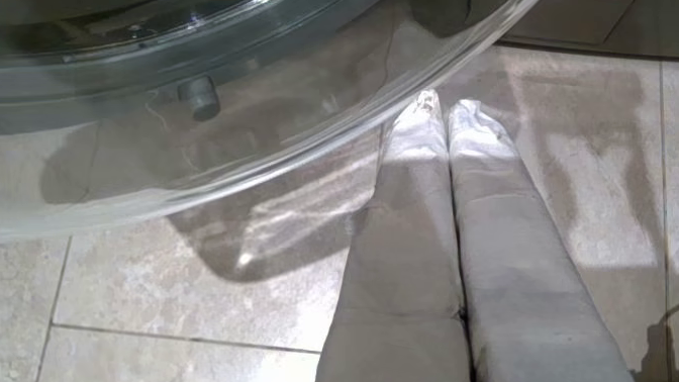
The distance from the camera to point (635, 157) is seventy-seven centimetres.
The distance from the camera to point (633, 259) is seventy-three centimetres.
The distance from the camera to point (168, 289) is seventy-five centimetres.
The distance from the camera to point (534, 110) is seventy-nine centimetres.
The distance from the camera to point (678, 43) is seventy-four centimetres.
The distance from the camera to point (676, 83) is seventy-nine centimetres.
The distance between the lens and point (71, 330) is seventy-four centimetres.
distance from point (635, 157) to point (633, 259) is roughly twelve centimetres
